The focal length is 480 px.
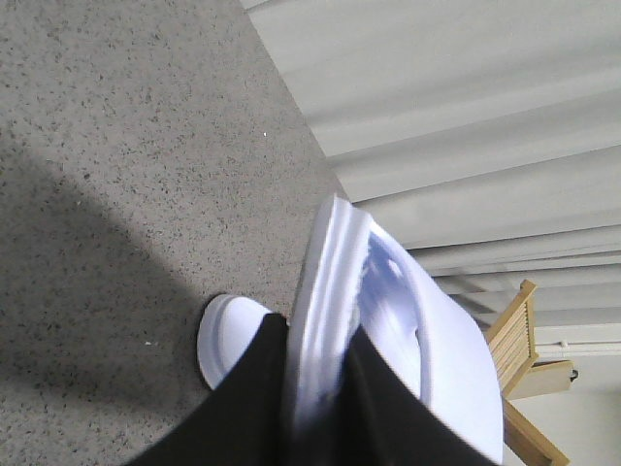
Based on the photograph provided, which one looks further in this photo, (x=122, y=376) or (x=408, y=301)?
(x=122, y=376)

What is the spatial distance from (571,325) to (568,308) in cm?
9.4

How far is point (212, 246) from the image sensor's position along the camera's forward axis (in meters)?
0.40

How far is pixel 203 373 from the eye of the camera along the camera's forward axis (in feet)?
1.17

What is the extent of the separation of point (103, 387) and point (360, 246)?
237 mm

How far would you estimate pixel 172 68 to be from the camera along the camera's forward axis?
0.38m

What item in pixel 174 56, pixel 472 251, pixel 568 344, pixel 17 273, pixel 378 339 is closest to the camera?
pixel 378 339

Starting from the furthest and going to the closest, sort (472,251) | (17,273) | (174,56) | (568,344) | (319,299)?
(568,344)
(472,251)
(174,56)
(17,273)
(319,299)

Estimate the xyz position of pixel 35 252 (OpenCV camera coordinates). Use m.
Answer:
(-0.142, 0.020, 0.249)

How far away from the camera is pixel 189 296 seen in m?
0.36

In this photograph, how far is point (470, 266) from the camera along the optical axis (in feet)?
3.32

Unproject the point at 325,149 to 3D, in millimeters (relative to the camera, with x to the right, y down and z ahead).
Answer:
(21, -94, 705)

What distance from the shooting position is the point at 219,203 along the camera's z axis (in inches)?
16.60

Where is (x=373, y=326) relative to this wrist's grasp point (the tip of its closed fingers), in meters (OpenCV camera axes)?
(0.019, 0.001, 0.029)

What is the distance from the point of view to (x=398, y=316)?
0.15 meters

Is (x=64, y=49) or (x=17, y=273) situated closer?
(x=17, y=273)

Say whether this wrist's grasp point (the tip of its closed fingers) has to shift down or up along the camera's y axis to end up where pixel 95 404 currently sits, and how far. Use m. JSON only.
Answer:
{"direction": "down", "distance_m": 0.074}

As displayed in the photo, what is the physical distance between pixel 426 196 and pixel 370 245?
0.71 meters

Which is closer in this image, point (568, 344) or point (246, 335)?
point (246, 335)

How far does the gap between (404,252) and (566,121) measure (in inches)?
24.24

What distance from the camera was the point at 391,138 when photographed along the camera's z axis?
67.1cm

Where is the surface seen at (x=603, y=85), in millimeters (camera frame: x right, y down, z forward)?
(344, -151, 570)

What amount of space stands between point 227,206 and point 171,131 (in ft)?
0.30

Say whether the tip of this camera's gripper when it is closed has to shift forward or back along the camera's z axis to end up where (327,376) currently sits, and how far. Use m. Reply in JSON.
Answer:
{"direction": "back", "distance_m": 0.026}

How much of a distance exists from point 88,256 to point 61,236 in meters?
0.02

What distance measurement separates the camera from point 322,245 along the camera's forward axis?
102 millimetres

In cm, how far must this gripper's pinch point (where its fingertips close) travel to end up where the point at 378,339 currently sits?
3.8
